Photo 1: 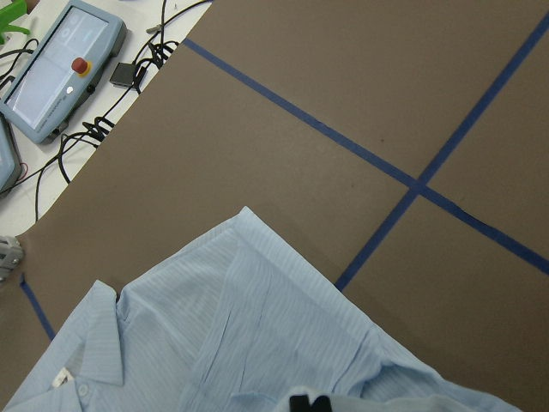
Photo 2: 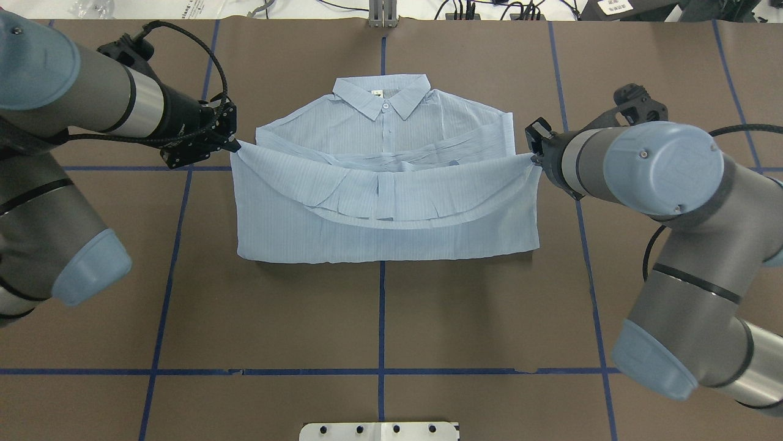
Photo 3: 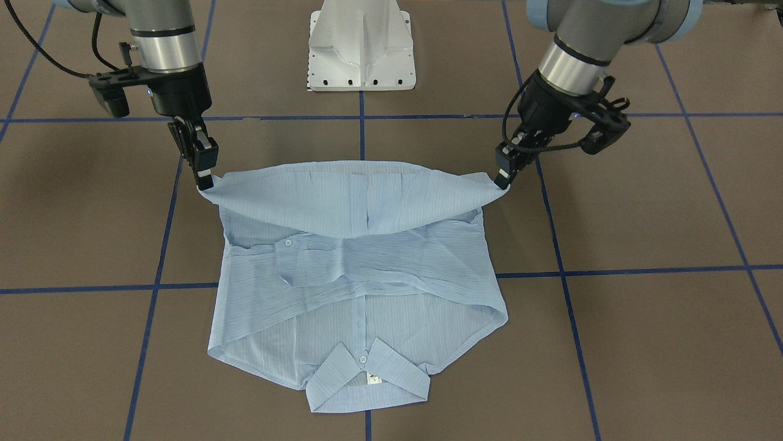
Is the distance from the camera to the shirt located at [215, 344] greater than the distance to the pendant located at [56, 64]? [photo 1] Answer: no
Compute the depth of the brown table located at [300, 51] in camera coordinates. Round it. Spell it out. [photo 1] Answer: forty-eight centimetres
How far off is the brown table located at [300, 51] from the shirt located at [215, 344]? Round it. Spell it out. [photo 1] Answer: thirty-five centimetres
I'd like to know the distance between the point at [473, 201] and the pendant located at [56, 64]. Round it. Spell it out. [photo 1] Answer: eighty-four centimetres
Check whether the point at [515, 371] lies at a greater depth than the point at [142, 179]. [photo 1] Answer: no
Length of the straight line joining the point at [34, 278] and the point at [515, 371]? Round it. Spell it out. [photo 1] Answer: fifty-six centimetres
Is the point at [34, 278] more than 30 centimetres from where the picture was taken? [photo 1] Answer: yes
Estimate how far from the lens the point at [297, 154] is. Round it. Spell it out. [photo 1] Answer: forty-four centimetres
